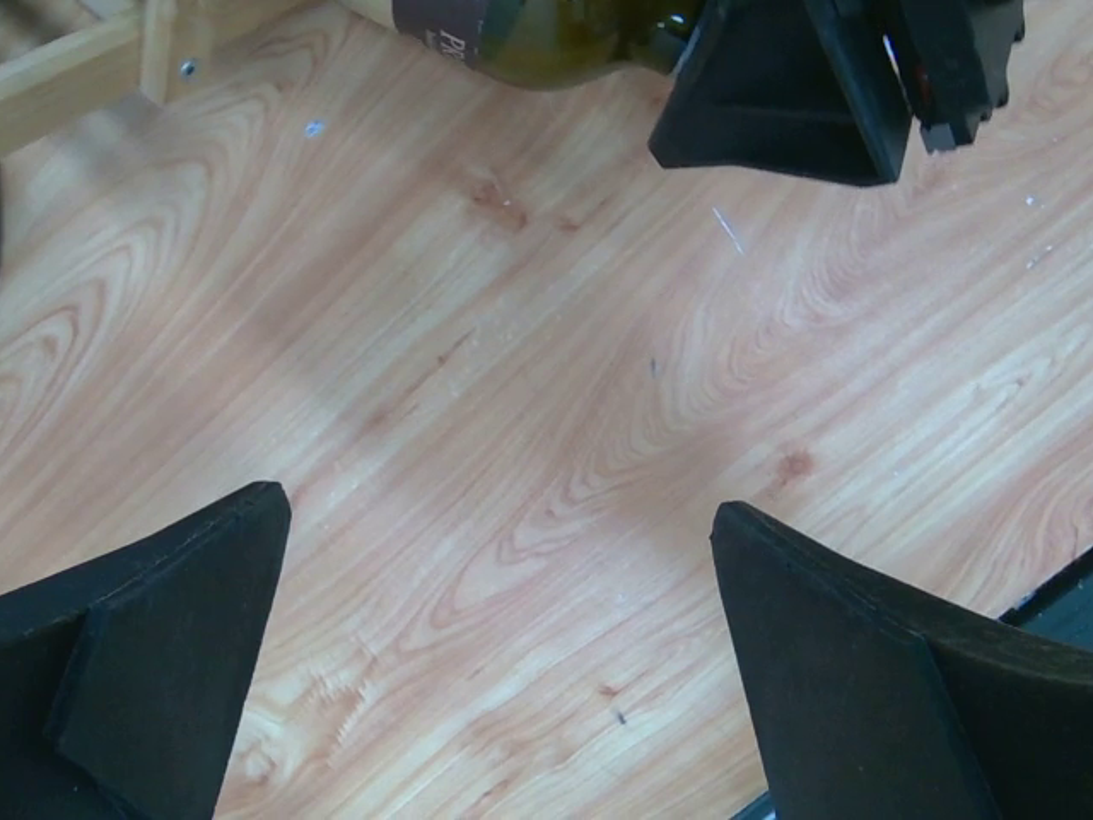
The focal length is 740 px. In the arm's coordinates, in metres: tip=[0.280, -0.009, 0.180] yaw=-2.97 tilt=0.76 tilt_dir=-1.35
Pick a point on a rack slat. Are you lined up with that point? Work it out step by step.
Rack slat: pixel (21, 86)
Going straight down, the gripper lands at: (521, 415)
Offset right in the picture: about -0.123 m
Offset up in the picture: about 0.094 m
Picture right, in the arm's axes = (cos(yaw), sin(yaw)) = (cos(-2.97), sin(-2.97)) = (-0.985, -0.171)
Picture up, in the arm's axes = (-sin(yaw), cos(yaw)) = (0.171, -0.985)
Move = offset right * picture right + offset up * picture up = -0.123 * (-0.985, -0.171) + 0.094 * (0.171, -0.985) = (0.137, -0.072) m
Target = tip + move = (0.280, -0.009) + (0.137, -0.072) = (0.417, -0.081) m
Distance to move = sqrt(0.137^2 + (-0.072)^2) = 0.155 m
Lined up (within 0.02 m)? 0.155 >= 0.02, so no
